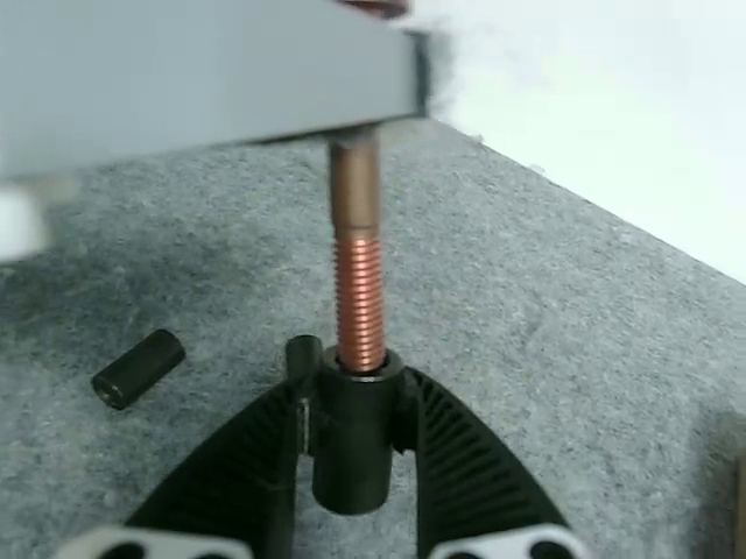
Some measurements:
the spare sleeve seen at [138, 368] width (real) (centimetres): 1.8
nearest pick (the spare sleeve seen at [138, 368], the black sleeve seen at [352, 455]): black sleeve
distance the black sleeve seen at [352, 455] to the spare sleeve seen at [138, 368] (centimetres): 13.6
